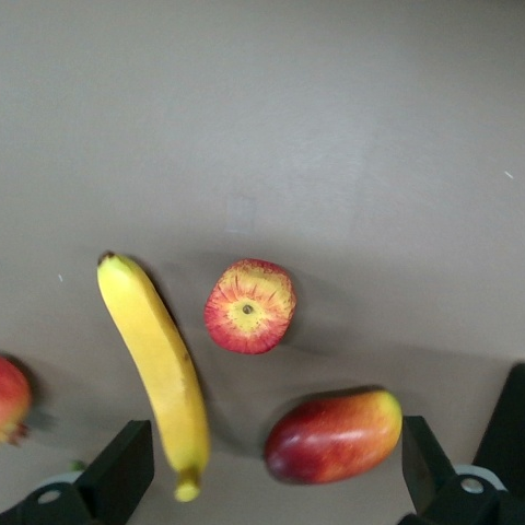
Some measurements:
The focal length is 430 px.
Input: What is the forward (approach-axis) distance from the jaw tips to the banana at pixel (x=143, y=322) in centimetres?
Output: 17.3
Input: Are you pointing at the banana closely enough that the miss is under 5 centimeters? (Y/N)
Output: N
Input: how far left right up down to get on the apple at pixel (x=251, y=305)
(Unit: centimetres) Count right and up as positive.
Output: [-3.1, 2.1]
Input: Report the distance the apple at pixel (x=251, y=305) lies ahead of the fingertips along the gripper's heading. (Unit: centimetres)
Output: 15.0
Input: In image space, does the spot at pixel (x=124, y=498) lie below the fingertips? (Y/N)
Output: Y
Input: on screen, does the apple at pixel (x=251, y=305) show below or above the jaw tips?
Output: above
